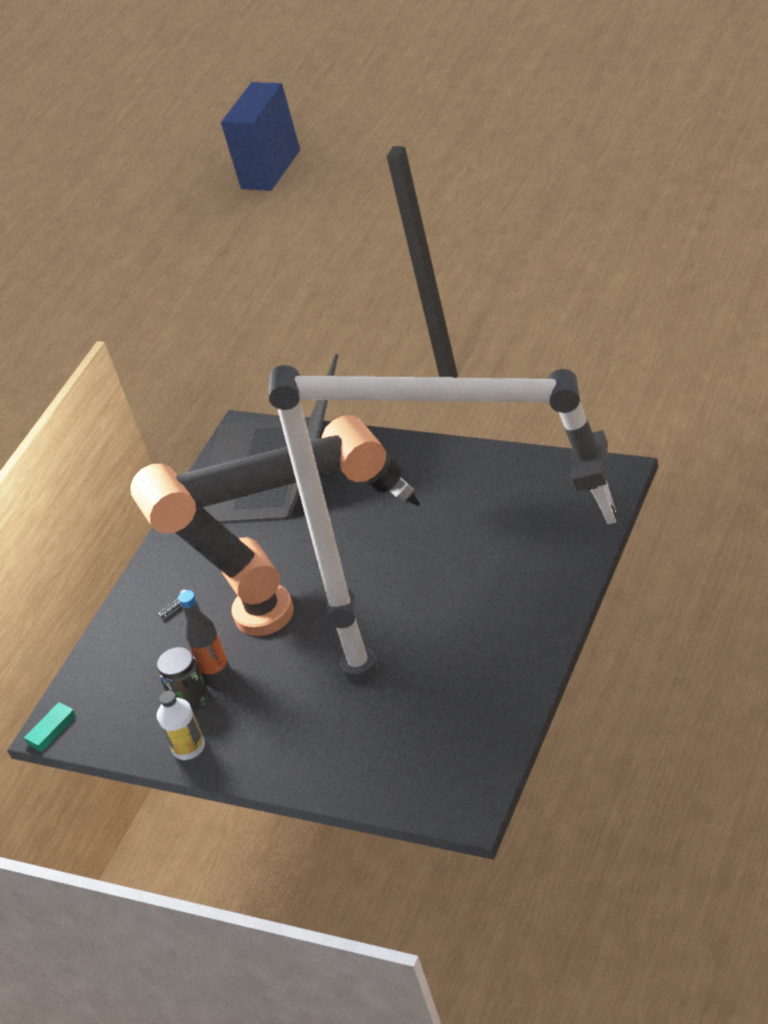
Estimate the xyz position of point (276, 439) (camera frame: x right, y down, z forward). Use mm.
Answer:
(-242, -163, 4246)

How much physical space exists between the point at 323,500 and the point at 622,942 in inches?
57.17

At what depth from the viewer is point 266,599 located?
3.770m

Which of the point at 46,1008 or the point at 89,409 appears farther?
the point at 89,409

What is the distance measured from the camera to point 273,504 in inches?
160.89

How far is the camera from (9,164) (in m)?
7.334

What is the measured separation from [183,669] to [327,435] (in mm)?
538

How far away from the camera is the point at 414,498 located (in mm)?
3829

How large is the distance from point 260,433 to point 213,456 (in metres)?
0.119

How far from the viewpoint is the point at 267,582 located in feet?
12.291

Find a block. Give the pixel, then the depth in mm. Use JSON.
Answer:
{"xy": [50, 727], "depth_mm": 3725}

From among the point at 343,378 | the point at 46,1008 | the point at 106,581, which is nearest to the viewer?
the point at 343,378

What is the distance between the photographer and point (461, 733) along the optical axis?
352.5cm

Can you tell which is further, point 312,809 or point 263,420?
point 263,420

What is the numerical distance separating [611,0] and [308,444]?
4.540 metres

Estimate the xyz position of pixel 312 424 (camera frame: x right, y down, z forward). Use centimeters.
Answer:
(-15.7, -19.2, 414.1)

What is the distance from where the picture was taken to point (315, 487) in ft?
10.972

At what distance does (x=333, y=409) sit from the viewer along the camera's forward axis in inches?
229.24
